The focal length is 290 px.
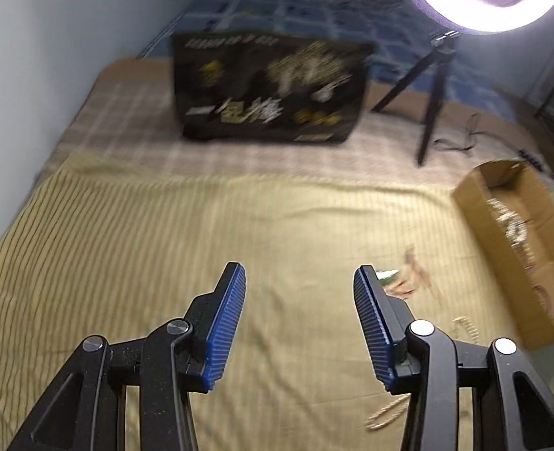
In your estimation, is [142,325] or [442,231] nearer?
[142,325]

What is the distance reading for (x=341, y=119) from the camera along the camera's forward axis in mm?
355

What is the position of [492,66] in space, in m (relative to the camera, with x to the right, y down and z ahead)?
(1.449, -1.037, 1.359)

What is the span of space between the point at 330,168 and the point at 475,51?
1821 mm

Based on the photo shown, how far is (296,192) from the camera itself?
33.6 centimetres

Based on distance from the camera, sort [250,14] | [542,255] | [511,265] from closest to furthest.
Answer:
[511,265] → [542,255] → [250,14]

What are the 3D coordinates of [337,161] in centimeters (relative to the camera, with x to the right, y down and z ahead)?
(8.0, -8.5, 37.6)

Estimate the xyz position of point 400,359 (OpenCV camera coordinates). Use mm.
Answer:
(33, 38, 71)

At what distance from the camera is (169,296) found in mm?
256

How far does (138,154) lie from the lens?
34.0 cm

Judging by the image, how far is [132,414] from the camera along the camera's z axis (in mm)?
195

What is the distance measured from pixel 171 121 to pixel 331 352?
35.1 centimetres

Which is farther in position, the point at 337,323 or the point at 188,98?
the point at 188,98

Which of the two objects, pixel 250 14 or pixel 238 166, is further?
pixel 250 14

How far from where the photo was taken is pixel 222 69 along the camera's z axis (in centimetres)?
29.2

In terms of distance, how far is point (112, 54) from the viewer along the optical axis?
0.42 meters

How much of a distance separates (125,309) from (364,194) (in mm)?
294

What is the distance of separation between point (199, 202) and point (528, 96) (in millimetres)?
2466

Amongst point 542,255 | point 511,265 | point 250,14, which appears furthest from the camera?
point 250,14

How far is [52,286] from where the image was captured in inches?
9.24

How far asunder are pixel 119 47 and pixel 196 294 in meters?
0.50

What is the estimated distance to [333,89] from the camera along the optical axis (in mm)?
325

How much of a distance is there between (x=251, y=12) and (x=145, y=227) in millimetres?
733
